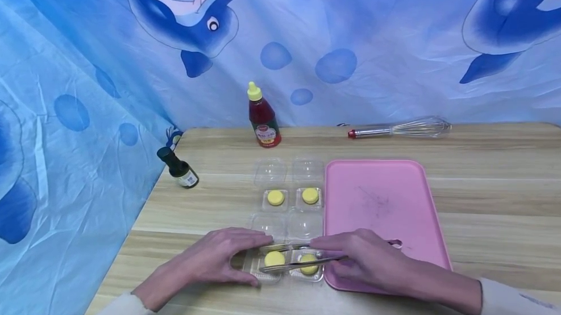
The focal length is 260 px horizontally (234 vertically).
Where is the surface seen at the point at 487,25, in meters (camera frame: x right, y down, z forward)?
(0.346, -0.246, 0.417)

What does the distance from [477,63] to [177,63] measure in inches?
25.00

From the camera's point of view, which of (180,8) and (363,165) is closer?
(180,8)

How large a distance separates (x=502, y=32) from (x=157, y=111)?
31.25 inches

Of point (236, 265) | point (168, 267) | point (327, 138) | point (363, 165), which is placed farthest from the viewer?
point (327, 138)

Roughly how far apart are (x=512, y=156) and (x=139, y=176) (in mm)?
871

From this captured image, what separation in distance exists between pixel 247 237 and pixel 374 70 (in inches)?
18.00

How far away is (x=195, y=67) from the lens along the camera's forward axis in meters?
0.615

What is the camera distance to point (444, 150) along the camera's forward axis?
2.061 ft

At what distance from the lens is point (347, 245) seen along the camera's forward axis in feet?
1.262

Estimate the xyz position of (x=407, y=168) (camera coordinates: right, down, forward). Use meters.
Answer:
(0.289, 0.028, 0.598)

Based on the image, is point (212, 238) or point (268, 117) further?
point (268, 117)

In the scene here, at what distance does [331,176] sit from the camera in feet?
2.040

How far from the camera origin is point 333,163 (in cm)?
64.5

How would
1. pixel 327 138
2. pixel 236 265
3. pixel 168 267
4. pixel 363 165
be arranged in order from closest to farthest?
pixel 168 267, pixel 236 265, pixel 363 165, pixel 327 138

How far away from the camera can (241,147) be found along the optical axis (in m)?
0.749

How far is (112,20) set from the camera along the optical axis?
1.702 ft

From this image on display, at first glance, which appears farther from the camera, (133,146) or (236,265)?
(133,146)

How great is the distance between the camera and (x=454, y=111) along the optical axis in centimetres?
60.3

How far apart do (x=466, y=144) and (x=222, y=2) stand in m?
0.640

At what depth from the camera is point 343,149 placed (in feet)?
2.222

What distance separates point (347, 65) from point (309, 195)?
327 mm

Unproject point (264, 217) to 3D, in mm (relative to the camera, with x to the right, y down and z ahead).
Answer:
(-33, 146, 588)
